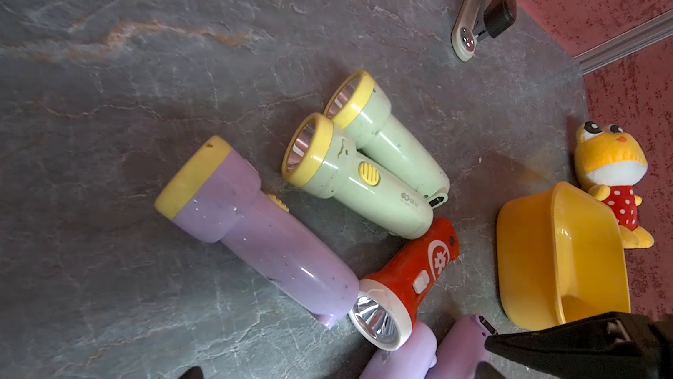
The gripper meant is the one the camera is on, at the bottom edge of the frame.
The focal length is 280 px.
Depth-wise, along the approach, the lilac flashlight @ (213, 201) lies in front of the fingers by 5.7 cm.
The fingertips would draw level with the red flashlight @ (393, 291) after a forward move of 8.0 cm.
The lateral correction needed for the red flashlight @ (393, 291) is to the right.
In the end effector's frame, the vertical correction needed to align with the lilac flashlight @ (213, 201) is 3.7 cm up.
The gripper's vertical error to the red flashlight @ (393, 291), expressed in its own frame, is 3.3 cm down.
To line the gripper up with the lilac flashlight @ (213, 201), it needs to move 5.8 cm to the left.
